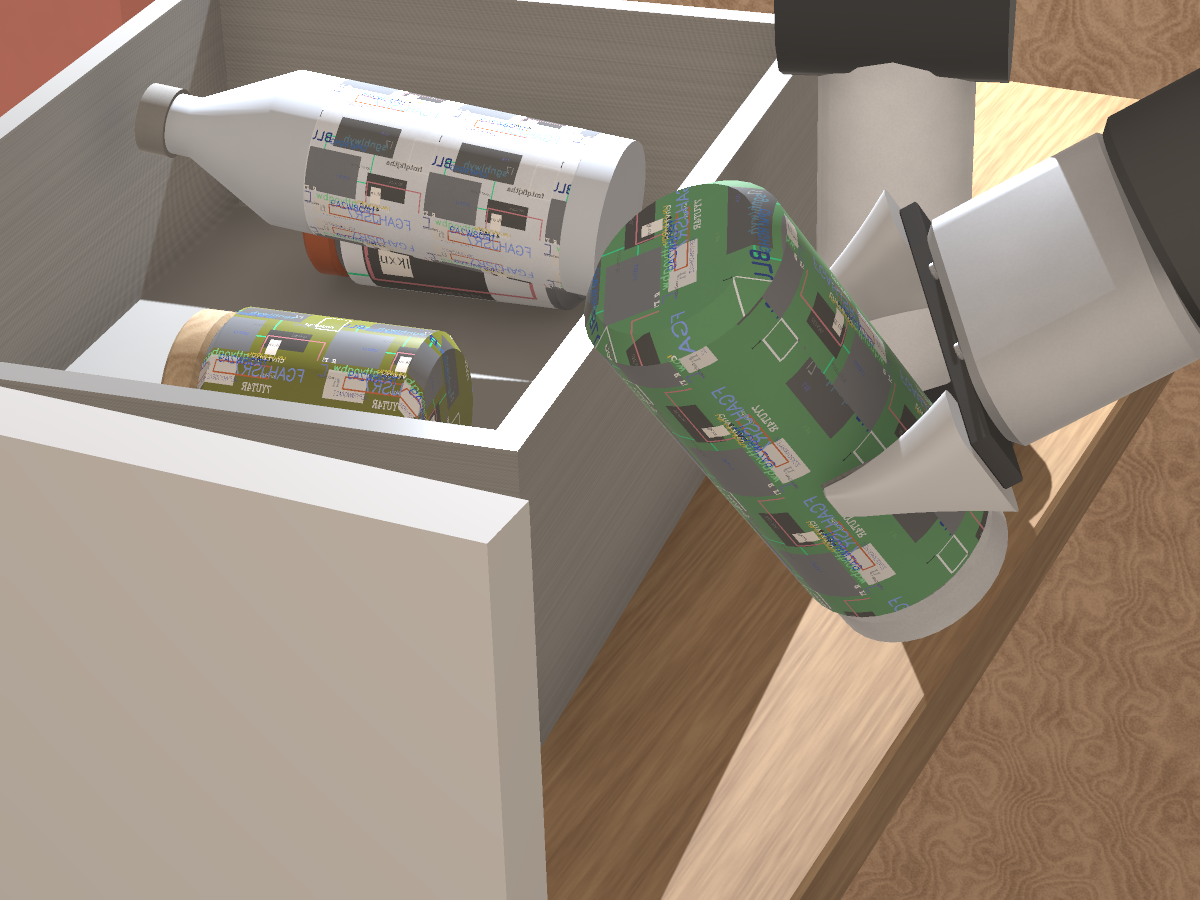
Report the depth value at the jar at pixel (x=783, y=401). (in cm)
76.2 cm
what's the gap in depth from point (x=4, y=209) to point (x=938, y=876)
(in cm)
79.9 cm
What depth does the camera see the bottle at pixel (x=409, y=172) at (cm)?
115.9 cm
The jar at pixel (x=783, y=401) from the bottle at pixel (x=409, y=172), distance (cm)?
42.8 cm
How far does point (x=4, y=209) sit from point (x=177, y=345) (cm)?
11.6 cm
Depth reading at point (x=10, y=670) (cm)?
69.2 cm
